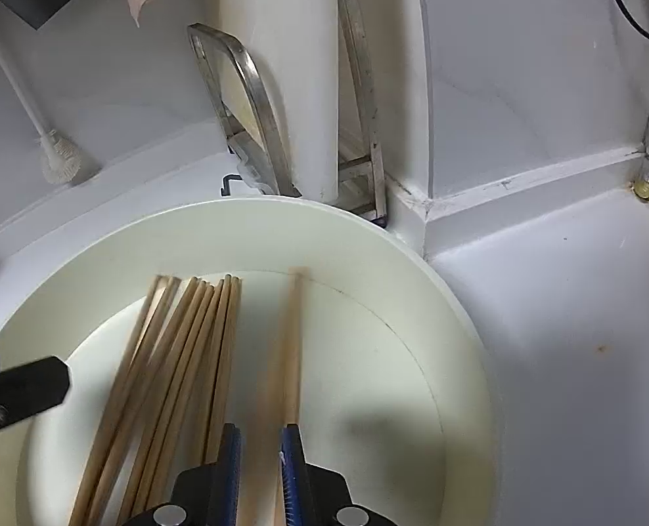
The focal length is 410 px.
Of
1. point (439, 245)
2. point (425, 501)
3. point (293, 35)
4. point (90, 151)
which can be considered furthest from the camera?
point (90, 151)

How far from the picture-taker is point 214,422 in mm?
200

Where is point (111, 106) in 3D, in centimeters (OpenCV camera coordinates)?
(-22.1, -18.6, 38.1)

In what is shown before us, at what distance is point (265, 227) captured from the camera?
250 millimetres

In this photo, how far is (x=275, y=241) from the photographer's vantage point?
0.253 meters

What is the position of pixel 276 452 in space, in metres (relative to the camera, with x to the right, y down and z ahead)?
(-0.022, 0.095, 0.186)

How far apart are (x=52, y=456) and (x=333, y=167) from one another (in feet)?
0.815

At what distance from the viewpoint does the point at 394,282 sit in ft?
0.692

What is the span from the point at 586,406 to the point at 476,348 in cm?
12.6

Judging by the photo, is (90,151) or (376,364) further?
(90,151)

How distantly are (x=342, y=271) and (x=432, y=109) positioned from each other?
0.391ft

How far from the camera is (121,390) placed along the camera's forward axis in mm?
217

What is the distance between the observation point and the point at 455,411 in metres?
0.170

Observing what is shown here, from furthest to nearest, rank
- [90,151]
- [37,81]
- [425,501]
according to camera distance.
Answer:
[90,151] > [37,81] > [425,501]

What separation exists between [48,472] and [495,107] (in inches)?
15.06

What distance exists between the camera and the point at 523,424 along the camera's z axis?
0.663 ft

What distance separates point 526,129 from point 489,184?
0.056 meters

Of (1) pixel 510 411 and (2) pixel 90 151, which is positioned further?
(2) pixel 90 151

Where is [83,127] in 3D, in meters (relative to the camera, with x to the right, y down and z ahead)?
(-0.256, -0.166, 0.378)

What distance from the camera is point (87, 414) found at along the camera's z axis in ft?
0.691

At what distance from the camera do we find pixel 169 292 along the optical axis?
270 millimetres

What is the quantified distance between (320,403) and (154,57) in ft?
1.262

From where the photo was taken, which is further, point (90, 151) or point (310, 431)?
point (90, 151)
